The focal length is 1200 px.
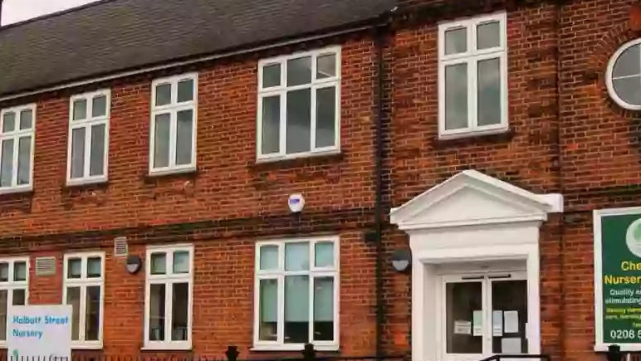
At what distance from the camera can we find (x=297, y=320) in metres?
17.9

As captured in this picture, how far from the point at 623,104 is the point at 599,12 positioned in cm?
126

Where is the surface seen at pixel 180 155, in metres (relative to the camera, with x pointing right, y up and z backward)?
(-2.32, 0.42, -19.98)

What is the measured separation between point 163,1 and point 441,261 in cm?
1007

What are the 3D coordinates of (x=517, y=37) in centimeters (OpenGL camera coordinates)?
(261, 189, -1580)

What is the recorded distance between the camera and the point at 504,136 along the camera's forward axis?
15713 mm

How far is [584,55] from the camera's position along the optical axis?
1521 centimetres

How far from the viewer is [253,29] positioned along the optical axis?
19.5 metres

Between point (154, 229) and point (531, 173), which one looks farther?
point (154, 229)

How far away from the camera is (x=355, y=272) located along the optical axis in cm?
1724

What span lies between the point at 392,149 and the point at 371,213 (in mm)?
959

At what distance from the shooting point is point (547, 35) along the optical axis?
15.5 meters

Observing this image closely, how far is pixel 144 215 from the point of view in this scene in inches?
797

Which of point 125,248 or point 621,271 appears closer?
point 621,271

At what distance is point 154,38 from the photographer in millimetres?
21686

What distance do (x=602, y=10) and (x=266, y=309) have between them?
6870 mm

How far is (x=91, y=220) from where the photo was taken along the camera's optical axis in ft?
69.2

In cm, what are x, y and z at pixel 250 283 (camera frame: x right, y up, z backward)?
(-108, -158, -1856)

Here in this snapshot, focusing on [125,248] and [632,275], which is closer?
[632,275]

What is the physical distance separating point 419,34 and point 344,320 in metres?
4.22

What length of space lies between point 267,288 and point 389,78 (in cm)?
380
